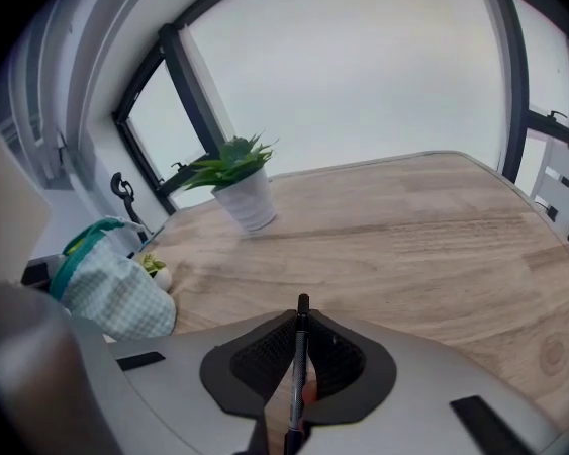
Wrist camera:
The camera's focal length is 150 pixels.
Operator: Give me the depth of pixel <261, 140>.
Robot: Roughly 788 mm from the viewpoint.
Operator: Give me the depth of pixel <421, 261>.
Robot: Roughly 121 mm from the viewpoint.
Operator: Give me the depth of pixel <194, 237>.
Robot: Roughly 406 mm from the viewpoint.
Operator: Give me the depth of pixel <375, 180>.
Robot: Roughly 280 mm from the viewpoint.
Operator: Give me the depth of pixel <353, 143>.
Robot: Roughly 649 mm from the viewpoint.
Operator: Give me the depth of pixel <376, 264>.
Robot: Roughly 145 mm from the viewpoint.
